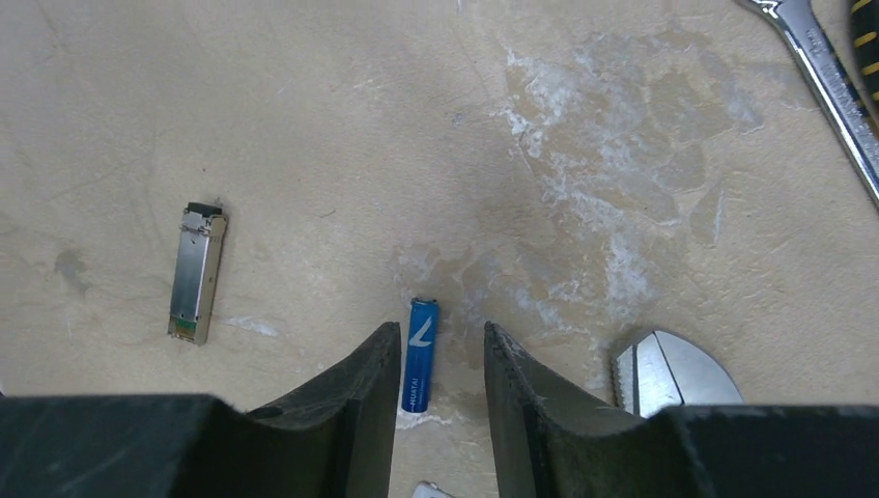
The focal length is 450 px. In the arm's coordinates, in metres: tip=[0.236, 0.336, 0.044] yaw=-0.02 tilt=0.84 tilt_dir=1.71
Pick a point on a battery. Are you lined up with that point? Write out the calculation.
Battery: pixel (425, 308)
Going straight down, the gripper lands at: (455, 323)
Gap right in the image: about -0.010 m
Gap up in the image: about 0.006 m
Image right, in the arm's axes = (cos(yaw), sin(yaw)) = (cos(-0.02), sin(-0.02)) = (1.000, -0.020)
Image up, in the arm's axes = (-sin(yaw), cos(yaw)) = (0.020, 1.000)
Move = gap right * image right + gap up * image up = -0.010 * (1.000, -0.020) + 0.006 * (0.020, 1.000) = (-0.010, 0.006) m
New position = tip + move = (0.236, 0.336) + (-0.010, 0.006) = (0.226, 0.342) m
Length of the move = sqrt((-0.010)^2 + 0.006^2) = 0.012 m
Lined up (within 0.02 m)? 0.012 < 0.02, so yes
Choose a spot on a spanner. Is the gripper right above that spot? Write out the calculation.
Spanner: pixel (795, 31)
Going straight down, the gripper lands at: (455, 323)
Gap right in the image: about 0.118 m
Gap up in the image: about 0.101 m
Image right, in the arm's axes = (cos(yaw), sin(yaw)) = (cos(-0.02), sin(-0.02)) = (1.000, -0.020)
Image up, in the arm's axes = (-sin(yaw), cos(yaw)) = (0.020, 1.000)
Move = gap right * image right + gap up * image up = 0.118 * (1.000, -0.020) + 0.101 * (0.020, 1.000) = (0.120, 0.099) m
New position = tip + move = (0.236, 0.336) + (0.120, 0.099) = (0.356, 0.435) m
Length of the move = sqrt(0.120^2 + 0.099^2) = 0.156 m
Lined up (within 0.02 m)? 0.156 >= 0.02, so no
